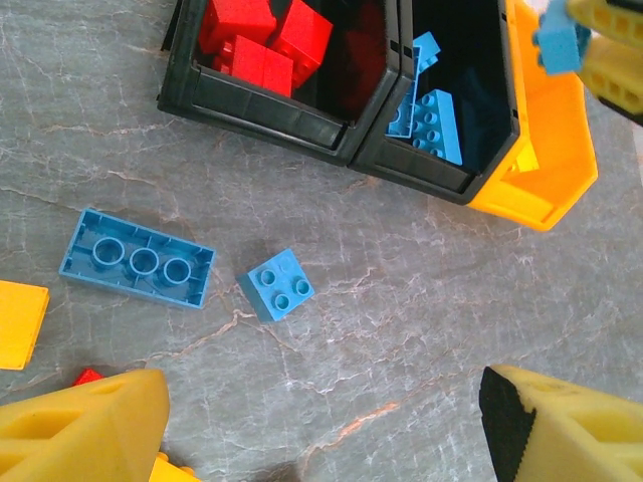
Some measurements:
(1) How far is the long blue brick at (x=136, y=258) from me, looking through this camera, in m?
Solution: 0.192 metres
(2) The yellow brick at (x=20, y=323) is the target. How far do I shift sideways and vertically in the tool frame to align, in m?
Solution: left: 0.115 metres, then down: 0.022 metres
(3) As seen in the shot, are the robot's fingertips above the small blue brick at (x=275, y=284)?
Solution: no
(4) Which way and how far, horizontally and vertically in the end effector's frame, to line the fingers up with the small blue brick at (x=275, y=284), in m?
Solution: left: 0.026 metres, then down: 0.048 metres
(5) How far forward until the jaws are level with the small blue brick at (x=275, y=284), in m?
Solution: 0.123 metres
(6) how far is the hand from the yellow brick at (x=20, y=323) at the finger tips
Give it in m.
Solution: 0.128 metres
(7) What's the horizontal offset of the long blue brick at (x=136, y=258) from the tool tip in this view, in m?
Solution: left: 0.091 metres
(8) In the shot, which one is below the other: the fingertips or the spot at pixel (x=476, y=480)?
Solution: the spot at pixel (x=476, y=480)
